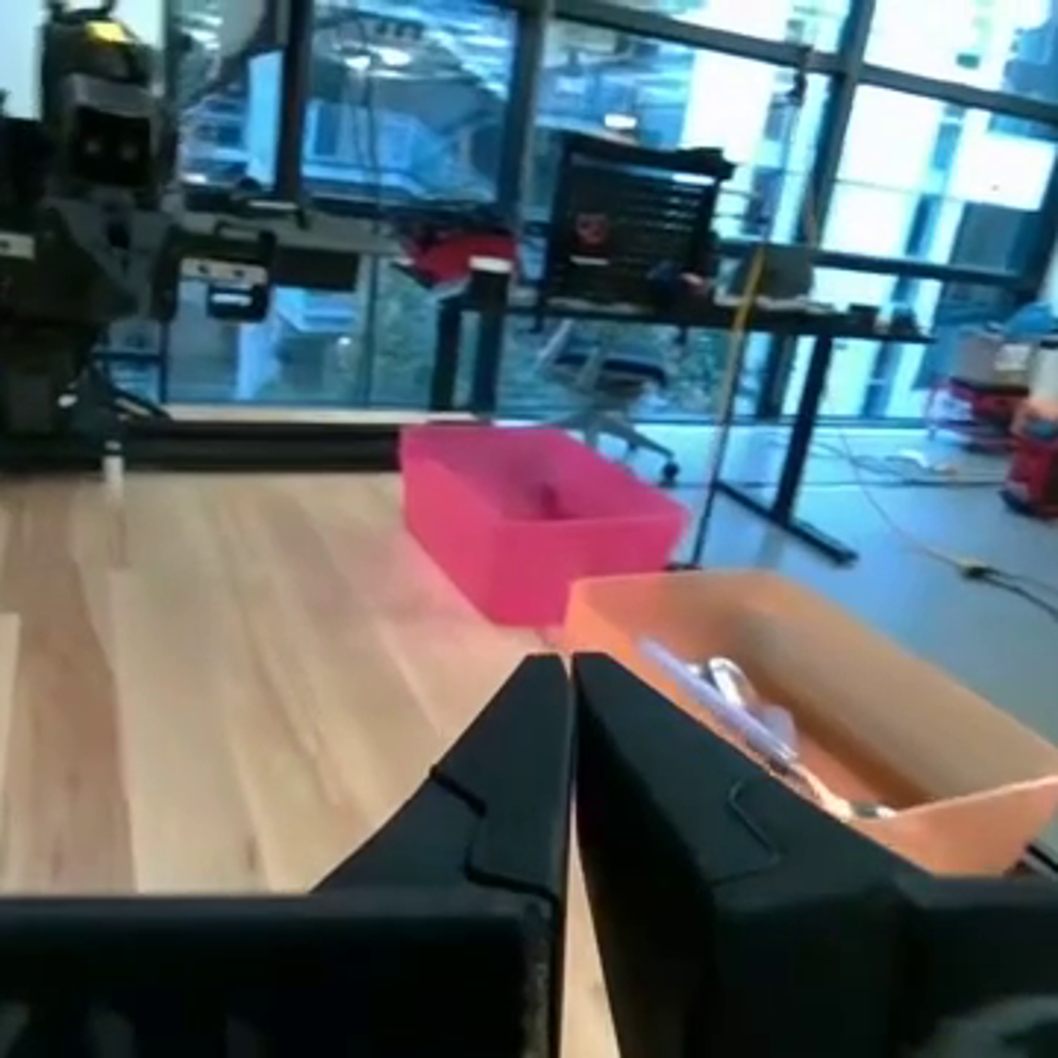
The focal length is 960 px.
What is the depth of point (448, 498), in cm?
58.0
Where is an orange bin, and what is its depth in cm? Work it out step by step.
Pixel: (912, 745)
Opposite edges: (622, 577), (1036, 835)
Size in the image = sqrt((1036 - 622)**2 + (835 - 577)**2) = 488 px
Real size ~ 20.1 cm
Distance = focal length * real size / size in the image = 960 * 20.1 / 488 = 39.5 cm
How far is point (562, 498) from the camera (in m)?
0.697
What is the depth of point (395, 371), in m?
3.660
